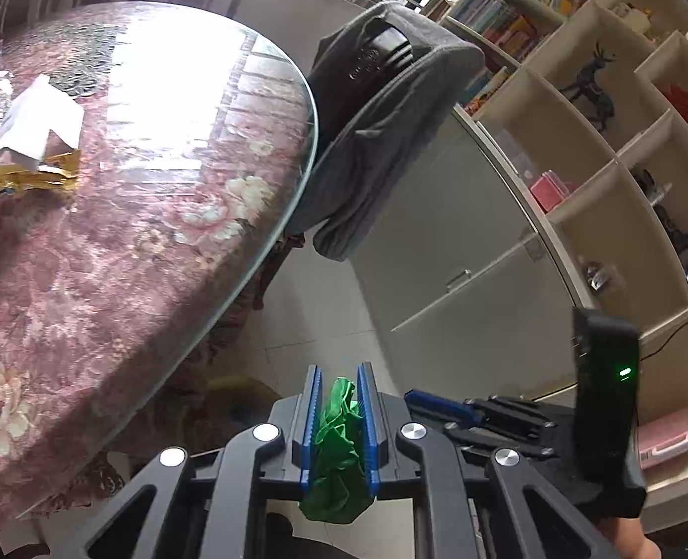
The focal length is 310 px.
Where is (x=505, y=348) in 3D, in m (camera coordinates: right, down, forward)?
(0.465, 0.192, 0.777)

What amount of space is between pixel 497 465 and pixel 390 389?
45.39 inches

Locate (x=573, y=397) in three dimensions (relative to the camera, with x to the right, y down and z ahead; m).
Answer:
(0.602, 0.297, 0.589)

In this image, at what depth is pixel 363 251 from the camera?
1305mm

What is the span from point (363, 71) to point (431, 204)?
1.752 feet

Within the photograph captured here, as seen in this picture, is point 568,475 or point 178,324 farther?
point 178,324

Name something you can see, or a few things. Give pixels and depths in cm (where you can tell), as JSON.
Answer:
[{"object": "table", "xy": [104, 245], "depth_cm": 17.2}, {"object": "crumpled green wrapper", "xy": [338, 444], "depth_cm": 9.6}, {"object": "gold wrapper", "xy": [22, 179]}]

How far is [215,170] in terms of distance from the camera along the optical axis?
0.257 m

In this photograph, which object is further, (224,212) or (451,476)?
(224,212)

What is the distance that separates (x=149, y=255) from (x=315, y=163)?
0.475m

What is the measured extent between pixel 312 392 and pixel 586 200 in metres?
0.990

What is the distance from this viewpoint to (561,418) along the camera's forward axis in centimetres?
14.8

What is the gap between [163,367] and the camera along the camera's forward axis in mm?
161

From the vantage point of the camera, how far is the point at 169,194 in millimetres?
220

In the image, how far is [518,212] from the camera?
0.723m

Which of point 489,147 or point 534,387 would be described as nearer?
point 534,387

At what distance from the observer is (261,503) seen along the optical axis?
0.056 metres

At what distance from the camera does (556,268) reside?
0.648 meters
